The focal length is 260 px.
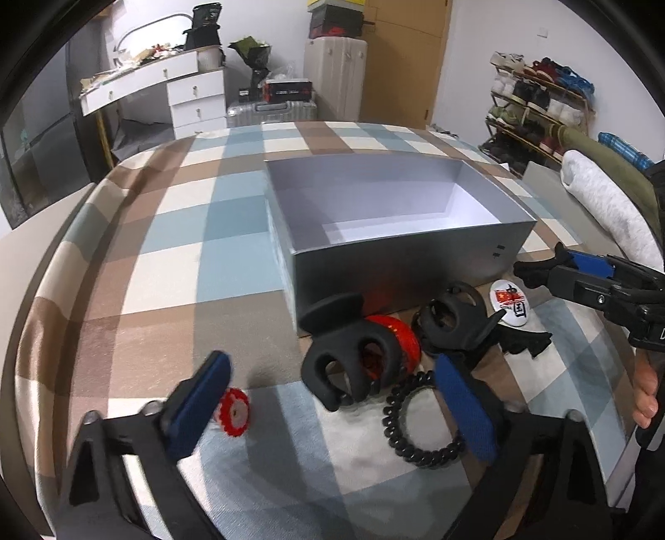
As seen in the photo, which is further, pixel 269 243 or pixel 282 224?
pixel 269 243

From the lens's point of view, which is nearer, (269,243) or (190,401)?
(190,401)

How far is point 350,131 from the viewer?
42.0 centimetres

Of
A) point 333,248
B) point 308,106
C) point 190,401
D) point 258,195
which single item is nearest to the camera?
point 190,401

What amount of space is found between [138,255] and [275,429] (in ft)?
0.604

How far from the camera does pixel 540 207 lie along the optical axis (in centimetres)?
32.5

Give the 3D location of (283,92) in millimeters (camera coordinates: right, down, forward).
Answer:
(-249, -966, 1013)

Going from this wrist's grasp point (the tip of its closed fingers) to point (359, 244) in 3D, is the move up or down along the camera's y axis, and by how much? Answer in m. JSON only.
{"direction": "up", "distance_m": 0.051}

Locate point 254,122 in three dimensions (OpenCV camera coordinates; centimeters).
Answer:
(-39.8, -82.6, 107.6)

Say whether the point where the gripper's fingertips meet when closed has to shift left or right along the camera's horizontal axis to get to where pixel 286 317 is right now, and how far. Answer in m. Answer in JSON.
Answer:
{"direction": "left", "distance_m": 0.028}

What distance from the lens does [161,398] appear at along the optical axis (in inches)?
4.26

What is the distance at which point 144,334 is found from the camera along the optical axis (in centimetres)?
13.2

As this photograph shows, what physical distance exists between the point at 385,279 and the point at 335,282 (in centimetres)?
2.9

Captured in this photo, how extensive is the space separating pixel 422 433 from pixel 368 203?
0.177 meters

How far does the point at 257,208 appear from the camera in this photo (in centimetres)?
22.6

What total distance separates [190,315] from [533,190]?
57.8 cm

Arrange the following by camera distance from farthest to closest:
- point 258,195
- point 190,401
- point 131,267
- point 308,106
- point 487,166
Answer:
point 308,106, point 487,166, point 258,195, point 131,267, point 190,401

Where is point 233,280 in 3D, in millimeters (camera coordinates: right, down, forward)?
(-68, -3, 168)

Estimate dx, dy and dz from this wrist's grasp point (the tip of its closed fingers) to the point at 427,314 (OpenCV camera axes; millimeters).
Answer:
(52, -18, 2)

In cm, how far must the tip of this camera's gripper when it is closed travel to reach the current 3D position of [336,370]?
1.2

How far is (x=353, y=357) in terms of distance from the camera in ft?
0.352

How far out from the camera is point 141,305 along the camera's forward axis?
0.477 ft

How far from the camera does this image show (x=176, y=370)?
0.396ft

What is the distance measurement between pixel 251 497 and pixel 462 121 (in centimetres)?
235.7

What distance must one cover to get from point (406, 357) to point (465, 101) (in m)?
2.270

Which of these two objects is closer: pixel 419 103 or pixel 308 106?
pixel 308 106

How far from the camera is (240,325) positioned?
145mm
